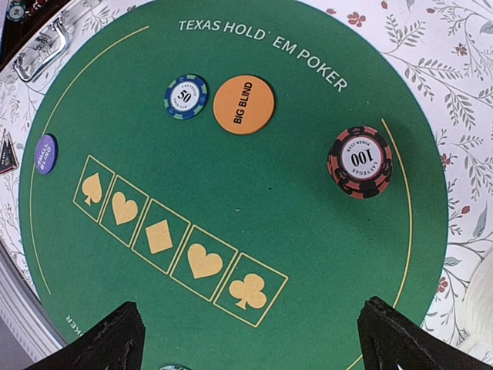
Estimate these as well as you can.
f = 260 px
The real width of the orange disc is roughly 4.8 centimeters.
The 3D distance between the orange disc seen at [243, 100] and the blue chip seen at [186, 98] comes to 5.0 centimeters.
